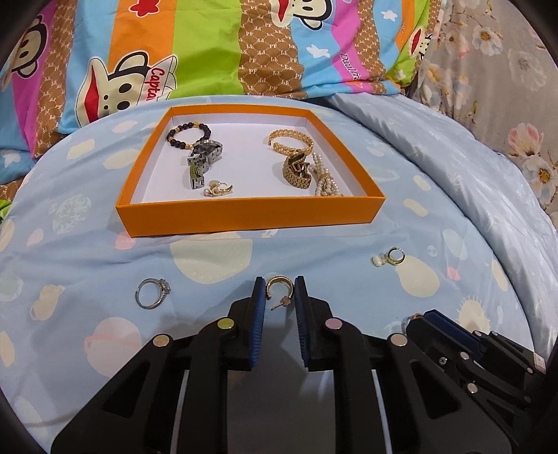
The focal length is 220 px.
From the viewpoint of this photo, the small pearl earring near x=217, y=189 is 7 in away.
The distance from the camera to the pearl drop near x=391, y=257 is 6 in.
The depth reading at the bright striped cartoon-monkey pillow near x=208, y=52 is 12 in.
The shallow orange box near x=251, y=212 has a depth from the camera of 6 in.
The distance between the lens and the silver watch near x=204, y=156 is 8 in.
